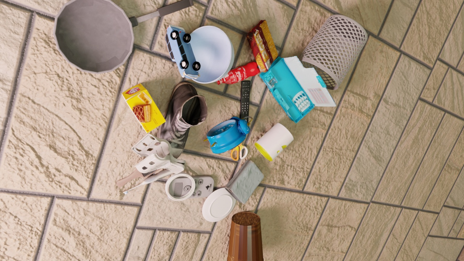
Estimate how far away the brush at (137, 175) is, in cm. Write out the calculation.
Edges: (117, 186), (154, 171)
True span across the view: about 11.7 cm
Apparent span = sqrt((154 - 117)^2 + (186 - 171)^2) = 40 px
Focal length: about 330 px
Depth = focal length * true span / apparent span = 330 * 11.7 / 40 = 96.5 cm
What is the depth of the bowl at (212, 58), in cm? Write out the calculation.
Edges: (210, 25), (210, 83)
True span across the view: about 15.7 cm
Apparent span = 83 - 25 = 58 px
Depth = focal length * true span / apparent span = 330 * 15.7 / 58 = 89.3 cm
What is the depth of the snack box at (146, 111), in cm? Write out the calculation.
Edges: (130, 87), (156, 128)
True span across the view: about 12.7 cm
Apparent span = sqrt((156 - 130)^2 + (128 - 87)^2) = 49 px
Depth = focal length * true span / apparent span = 330 * 12.7 / 49 = 85.5 cm
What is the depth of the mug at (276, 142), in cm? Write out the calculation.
Edges: (261, 154), (287, 129)
True span across the view: about 12.1 cm
Apparent span = sqrt((287 - 261)^2 + (154 - 129)^2) = 36 px
Depth = focal length * true span / apparent span = 330 * 12.1 / 36 = 110.9 cm
